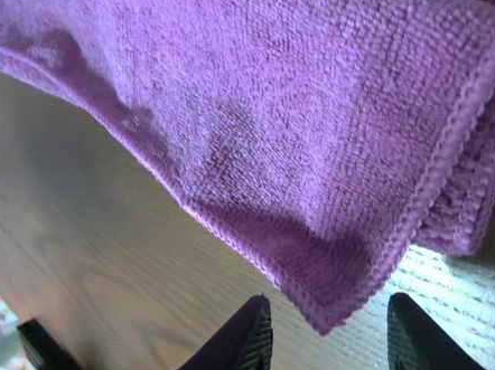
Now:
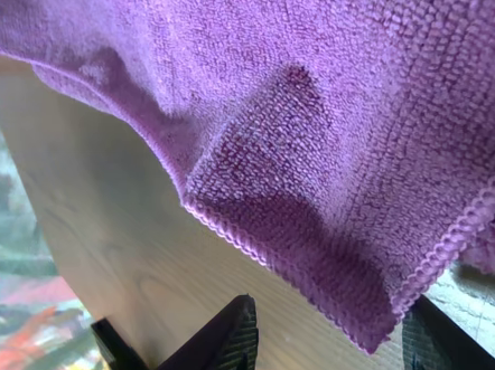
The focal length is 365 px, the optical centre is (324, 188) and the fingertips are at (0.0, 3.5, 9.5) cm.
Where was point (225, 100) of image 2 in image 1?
[187, 93]
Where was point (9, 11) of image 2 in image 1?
out of view
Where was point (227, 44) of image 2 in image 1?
[195, 41]
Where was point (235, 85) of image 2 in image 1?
[198, 81]
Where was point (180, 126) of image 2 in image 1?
[143, 116]
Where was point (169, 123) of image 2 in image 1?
[130, 111]
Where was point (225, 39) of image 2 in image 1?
[194, 37]
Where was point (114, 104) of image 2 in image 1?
[69, 88]
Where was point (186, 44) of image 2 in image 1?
[162, 33]
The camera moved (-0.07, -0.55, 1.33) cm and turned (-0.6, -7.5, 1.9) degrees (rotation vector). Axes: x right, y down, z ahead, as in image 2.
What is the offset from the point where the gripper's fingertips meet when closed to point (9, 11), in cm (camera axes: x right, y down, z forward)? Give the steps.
In image 1: out of view, so can't triangulate
Depth ≈ 20.8 cm
Right of the camera ≈ -18.2 cm
Down from the camera ≈ -10.2 cm
From the fingertips = (right, down, depth) - fingertips = (-18.2, -10.2, 20.8) - (0.0, 3.5, 9.5) = (-18.2, -13.7, 11.3) cm
Would the fingertips close on that exact spot? no
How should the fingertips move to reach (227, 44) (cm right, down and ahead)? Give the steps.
In image 1: (195, 41)
Lens distortion: small, but the parallax is too slight for a reliable depth
Depth ≈ 10.8 cm
Right of the camera = (x - centre x) * depth / focal length = (227 - 324) * 10.8 / 365 = -2.9 cm
Down from the camera = (y - centre y) * depth / focal length = (44 - 188) * 10.8 / 365 = -4.3 cm
From the fingertips = (right, down, depth) - fingertips = (-2.9, -4.3, 10.8) - (0.0, 3.5, 9.5) = (-2.9, -7.8, 1.3) cm
Would the fingertips close on that exact spot? no
